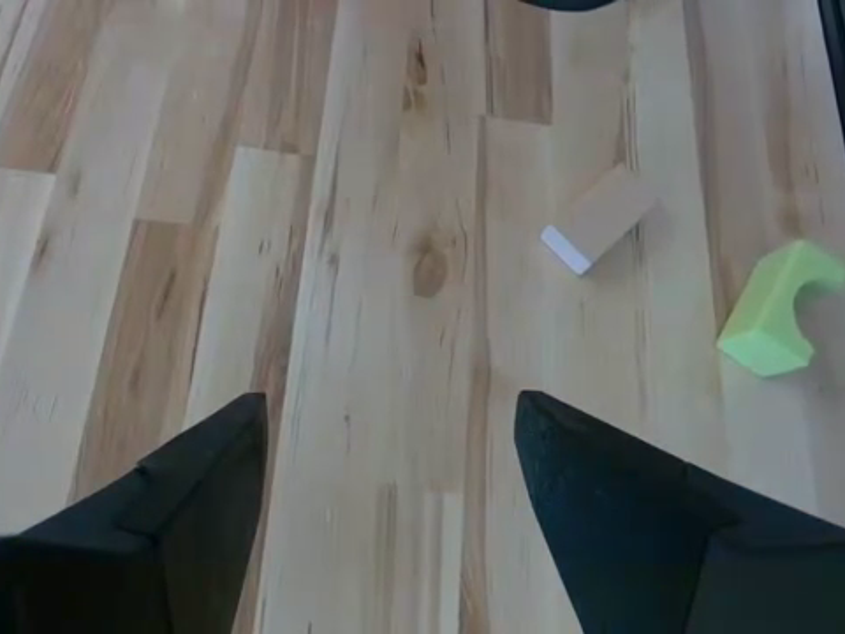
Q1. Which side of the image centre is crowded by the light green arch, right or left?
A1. right

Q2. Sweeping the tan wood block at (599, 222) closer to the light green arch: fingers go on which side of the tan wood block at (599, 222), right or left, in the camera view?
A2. left

